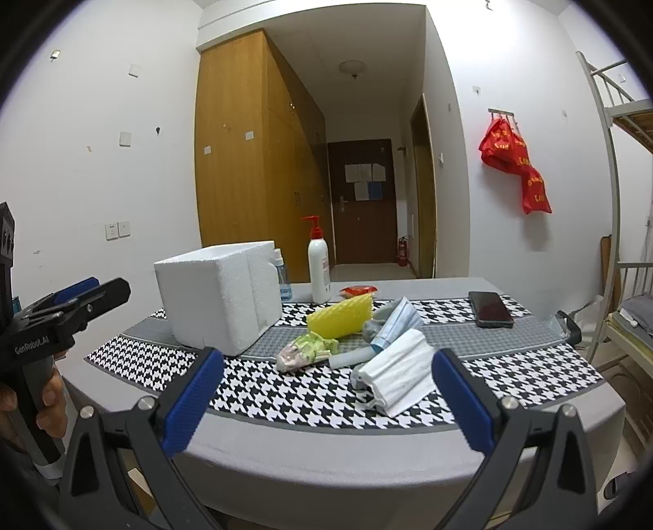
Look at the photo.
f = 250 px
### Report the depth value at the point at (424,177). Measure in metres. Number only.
2.583

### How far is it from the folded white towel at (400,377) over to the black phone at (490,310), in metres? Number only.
0.289

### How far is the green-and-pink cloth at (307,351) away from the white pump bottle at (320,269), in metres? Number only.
0.248

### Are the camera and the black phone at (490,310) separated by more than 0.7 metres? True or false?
false

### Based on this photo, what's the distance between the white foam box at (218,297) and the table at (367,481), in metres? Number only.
0.304

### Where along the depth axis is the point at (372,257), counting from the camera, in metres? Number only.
4.104

